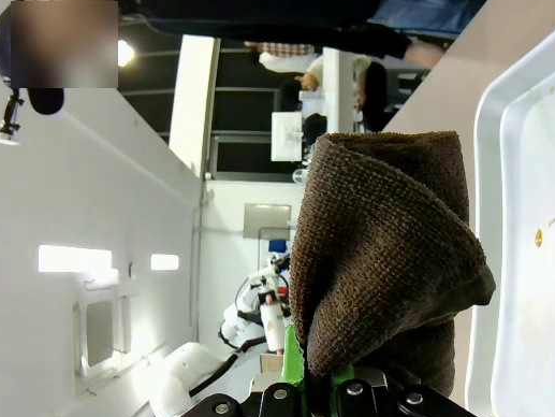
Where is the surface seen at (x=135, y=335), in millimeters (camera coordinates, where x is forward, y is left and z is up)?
(3507, 1392, -1212)

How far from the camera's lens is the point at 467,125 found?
0.46 meters

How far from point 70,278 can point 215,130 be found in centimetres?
365.9

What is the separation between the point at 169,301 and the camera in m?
4.53

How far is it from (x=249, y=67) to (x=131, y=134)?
2.83 metres

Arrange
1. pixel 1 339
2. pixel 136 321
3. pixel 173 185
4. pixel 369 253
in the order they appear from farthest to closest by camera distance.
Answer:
pixel 173 185, pixel 136 321, pixel 1 339, pixel 369 253

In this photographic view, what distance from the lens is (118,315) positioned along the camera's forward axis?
3.17 meters

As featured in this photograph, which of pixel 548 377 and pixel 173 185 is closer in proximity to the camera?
pixel 548 377

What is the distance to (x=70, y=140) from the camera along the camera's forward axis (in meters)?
2.47

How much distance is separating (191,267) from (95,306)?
263.8 centimetres

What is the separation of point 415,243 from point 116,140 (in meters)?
3.45

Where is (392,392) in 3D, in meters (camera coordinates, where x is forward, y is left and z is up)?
(0.099, -0.032, -0.052)

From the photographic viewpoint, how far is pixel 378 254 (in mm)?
106

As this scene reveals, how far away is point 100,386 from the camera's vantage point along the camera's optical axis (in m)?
2.71

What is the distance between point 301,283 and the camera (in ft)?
0.39

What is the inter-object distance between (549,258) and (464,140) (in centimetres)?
23.3

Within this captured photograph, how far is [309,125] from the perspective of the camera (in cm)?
217.1

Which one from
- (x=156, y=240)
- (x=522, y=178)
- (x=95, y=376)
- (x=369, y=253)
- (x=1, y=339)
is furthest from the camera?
(x=156, y=240)

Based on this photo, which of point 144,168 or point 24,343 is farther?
point 144,168

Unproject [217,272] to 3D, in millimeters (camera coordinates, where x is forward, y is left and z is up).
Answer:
(5550, 870, -910)

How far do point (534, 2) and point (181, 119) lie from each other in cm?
553.7

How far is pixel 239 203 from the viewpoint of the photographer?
564.0cm

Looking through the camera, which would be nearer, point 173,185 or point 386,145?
point 386,145
